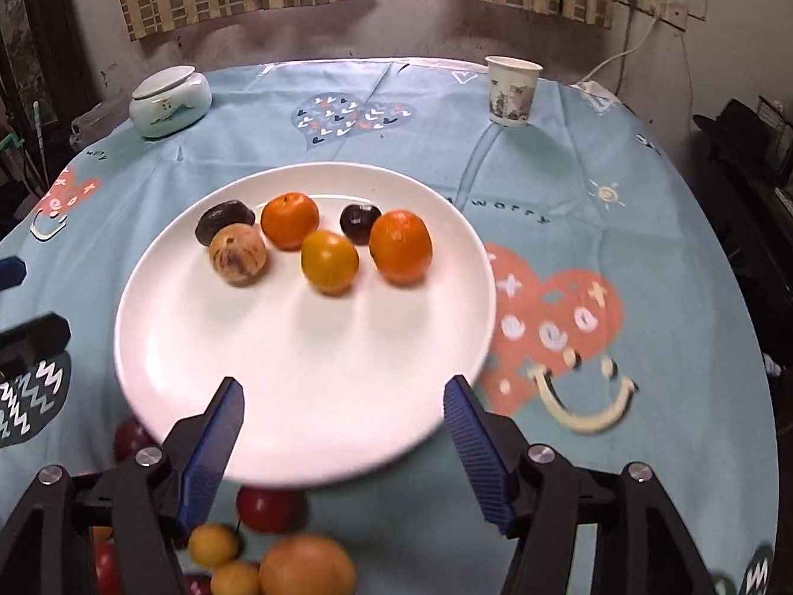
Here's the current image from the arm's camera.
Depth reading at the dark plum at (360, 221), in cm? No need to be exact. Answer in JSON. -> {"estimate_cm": 27}
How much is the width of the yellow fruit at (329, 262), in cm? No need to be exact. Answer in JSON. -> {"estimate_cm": 4}
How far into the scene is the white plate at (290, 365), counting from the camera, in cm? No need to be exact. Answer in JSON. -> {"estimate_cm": 22}
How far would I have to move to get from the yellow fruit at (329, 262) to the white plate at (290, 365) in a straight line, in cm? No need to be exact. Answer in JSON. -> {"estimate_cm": 7}
